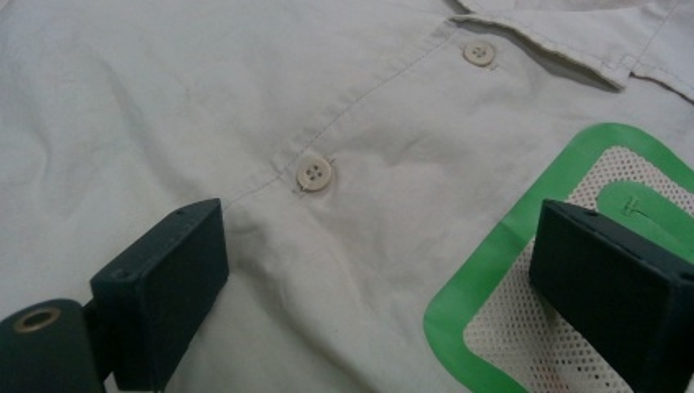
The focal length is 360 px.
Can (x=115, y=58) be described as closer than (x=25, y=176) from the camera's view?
No

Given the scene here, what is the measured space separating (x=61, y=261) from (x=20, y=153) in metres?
0.046

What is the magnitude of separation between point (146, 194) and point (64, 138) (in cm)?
4.1

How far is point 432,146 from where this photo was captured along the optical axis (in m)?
0.121

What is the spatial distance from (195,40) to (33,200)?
0.092m

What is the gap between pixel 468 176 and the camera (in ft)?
0.382

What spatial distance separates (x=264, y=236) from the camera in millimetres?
102

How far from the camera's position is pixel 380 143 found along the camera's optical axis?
0.123 metres

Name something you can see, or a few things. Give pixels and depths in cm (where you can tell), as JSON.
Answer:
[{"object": "green pocket", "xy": [524, 269], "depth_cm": 9.9}, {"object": "button placket", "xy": [315, 172]}]

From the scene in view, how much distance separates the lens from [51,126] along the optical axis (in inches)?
4.93

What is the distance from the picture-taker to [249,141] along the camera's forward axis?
0.412 ft

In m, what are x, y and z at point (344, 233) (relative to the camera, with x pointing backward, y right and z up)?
(-0.107, -0.001, -0.011)

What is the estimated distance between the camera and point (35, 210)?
0.345 feet

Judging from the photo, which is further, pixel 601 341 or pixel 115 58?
pixel 115 58

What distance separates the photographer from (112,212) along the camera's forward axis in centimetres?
10.9

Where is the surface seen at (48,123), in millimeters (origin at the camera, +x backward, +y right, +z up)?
(-126, -106, 26)

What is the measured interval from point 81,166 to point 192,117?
0.129ft

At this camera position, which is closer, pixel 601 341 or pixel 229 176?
pixel 601 341
